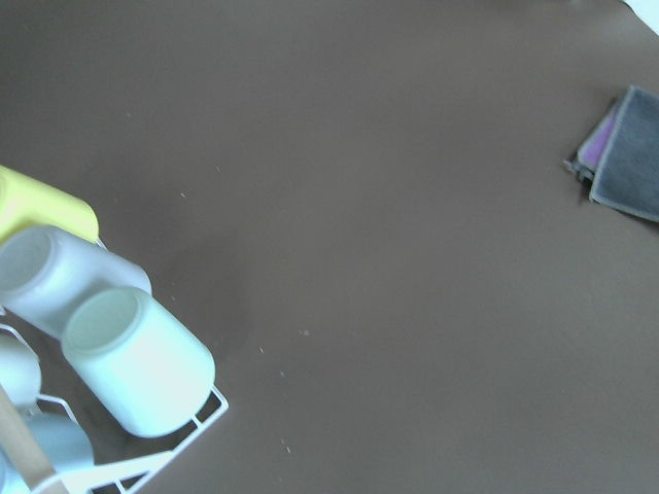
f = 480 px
- From where this photo was taken, how far away is the spot at (479, 355) in centimeters? Just the number.
= 41.3
- From where this photo was taken, how far away is the spot at (262, 278) in centimeters? Just the number.
= 43.3
- From where this photo was taken, how far away is the spot at (330, 159) in centimeters? Just the number.
= 46.1
- From where this photo was taken, how far away is the spot at (422, 105) in centimeters? Just the number.
= 47.5
